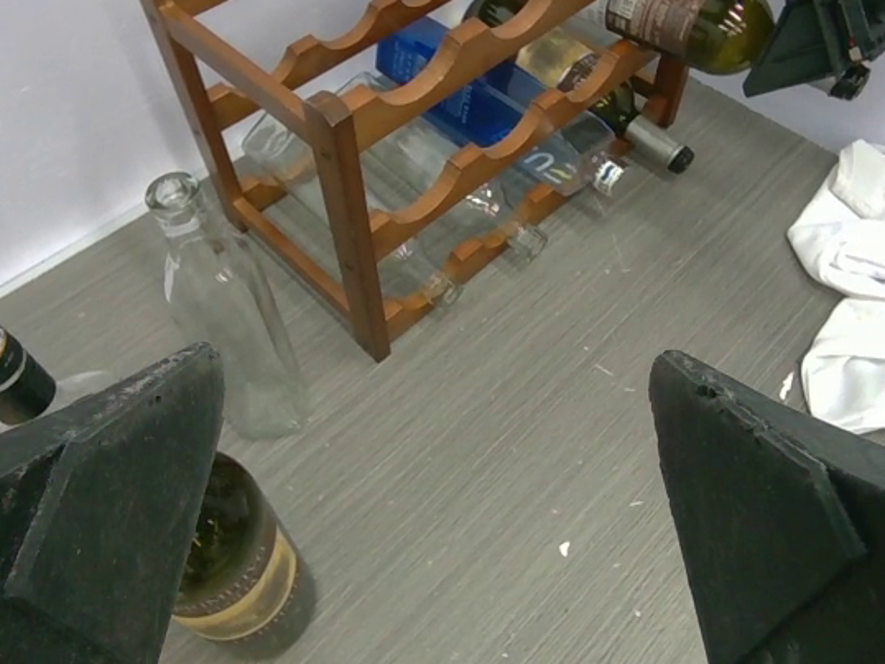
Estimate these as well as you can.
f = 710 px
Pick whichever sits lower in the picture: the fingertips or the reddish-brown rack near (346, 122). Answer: the fingertips
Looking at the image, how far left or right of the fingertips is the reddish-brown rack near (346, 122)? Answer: left 2.1 inches
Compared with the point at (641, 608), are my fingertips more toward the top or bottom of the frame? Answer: top
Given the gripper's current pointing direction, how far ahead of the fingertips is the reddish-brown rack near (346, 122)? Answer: 9.6 inches
